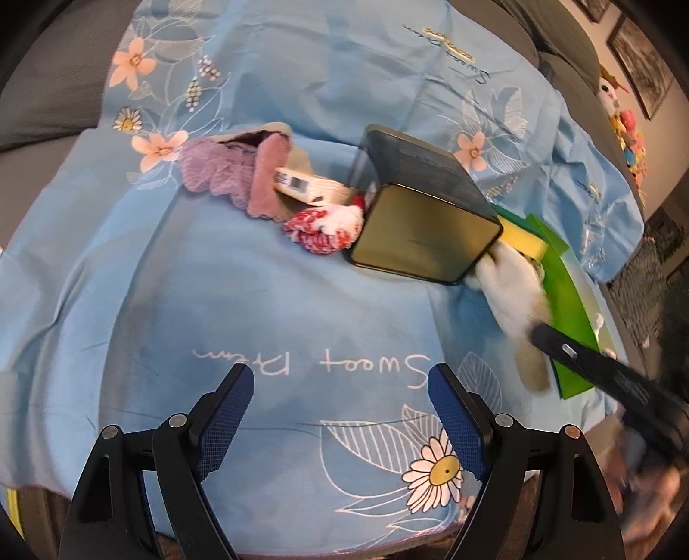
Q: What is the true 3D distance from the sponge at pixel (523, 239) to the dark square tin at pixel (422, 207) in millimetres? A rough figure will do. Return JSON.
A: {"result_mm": 156}
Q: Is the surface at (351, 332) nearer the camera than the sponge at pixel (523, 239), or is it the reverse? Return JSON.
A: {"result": "surface at (351, 332)"}
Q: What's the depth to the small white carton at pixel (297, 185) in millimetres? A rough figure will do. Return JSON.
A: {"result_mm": 214}
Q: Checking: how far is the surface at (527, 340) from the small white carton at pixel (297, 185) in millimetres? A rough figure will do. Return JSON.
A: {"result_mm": 236}
